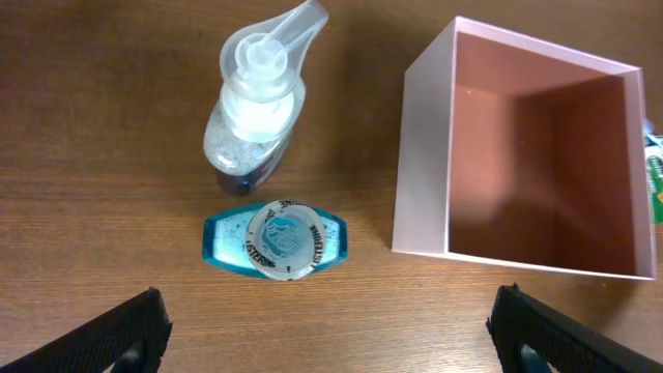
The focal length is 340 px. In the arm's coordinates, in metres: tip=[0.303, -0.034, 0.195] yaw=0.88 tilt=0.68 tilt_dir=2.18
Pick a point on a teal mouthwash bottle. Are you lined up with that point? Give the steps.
Teal mouthwash bottle: pixel (276, 240)
Spot straight below the gripper: (280, 271)
Error right in the image ≈ -0.014 m
Error up in the image ≈ 0.020 m
Image right, in the arm's axes = (cos(yaw), sin(yaw)) = (cos(0.88), sin(0.88)) = (0.637, 0.771)
Image up, in the arm's axes = (-sin(yaw), cos(yaw)) = (-0.771, 0.637)
Move = error right × image right + error up × image up = -0.014 × (0.637, 0.771) + 0.020 × (-0.771, 0.637) = (-0.024, 0.002) m
Goal = tip + move = (0.303, -0.034) + (-0.024, 0.002) = (0.279, -0.032) m
Length of the move = √((-0.024)² + 0.002²) = 0.024 m
Lined up (within 0.02 m)? 0.024 ≥ 0.02, so no
